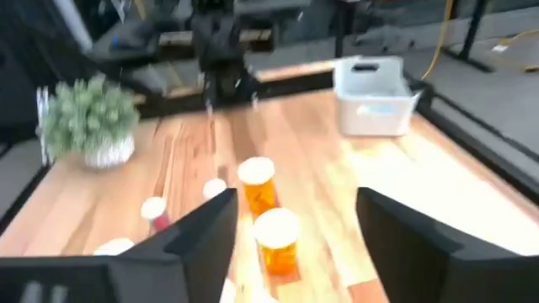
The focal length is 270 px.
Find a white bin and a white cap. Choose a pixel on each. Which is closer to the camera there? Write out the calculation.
White bin: at (376, 100), depth ~ 45.4 cm
White cap: at (154, 206), depth ~ 33.2 cm
Depths: 33.2 < 45.4
Closer: white cap
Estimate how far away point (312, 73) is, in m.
0.729
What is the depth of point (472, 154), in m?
0.442
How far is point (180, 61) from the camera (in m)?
0.436
